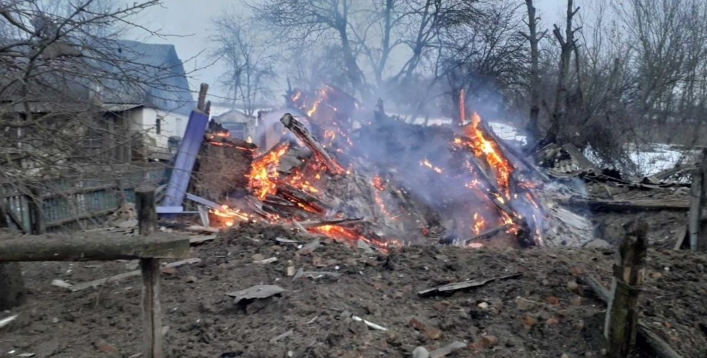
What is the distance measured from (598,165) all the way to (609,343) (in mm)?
15561

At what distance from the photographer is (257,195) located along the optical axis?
962 cm

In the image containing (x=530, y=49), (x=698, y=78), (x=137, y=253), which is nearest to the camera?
(x=137, y=253)

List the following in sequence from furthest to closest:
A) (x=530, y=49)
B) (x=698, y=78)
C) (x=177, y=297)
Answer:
1. (x=698, y=78)
2. (x=530, y=49)
3. (x=177, y=297)

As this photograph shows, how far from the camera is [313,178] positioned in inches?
403

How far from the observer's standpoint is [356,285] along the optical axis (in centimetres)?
487

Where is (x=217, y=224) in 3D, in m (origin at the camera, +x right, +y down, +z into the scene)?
(-2.60, 0.86, 9.03)

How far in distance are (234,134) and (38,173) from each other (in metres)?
23.4

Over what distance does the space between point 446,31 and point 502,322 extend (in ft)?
58.4

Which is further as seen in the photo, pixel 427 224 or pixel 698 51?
pixel 698 51

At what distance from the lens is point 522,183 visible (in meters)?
10.9

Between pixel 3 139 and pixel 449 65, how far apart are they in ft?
58.4

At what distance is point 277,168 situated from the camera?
1016cm

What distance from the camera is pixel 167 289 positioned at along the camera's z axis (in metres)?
4.88

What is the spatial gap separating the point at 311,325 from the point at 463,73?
17456 millimetres

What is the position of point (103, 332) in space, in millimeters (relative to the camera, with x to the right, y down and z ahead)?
(-2116, 1293, 4012)

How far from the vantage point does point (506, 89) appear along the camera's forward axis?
21.0 metres

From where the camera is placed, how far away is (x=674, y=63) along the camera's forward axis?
22.8 metres

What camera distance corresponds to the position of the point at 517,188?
10.6 meters

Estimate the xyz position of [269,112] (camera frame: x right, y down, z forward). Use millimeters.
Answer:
(-2665, -2093, 15023)

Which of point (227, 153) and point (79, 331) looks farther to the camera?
point (227, 153)

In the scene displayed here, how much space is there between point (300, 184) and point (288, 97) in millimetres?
6090

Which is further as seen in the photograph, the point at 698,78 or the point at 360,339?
the point at 698,78
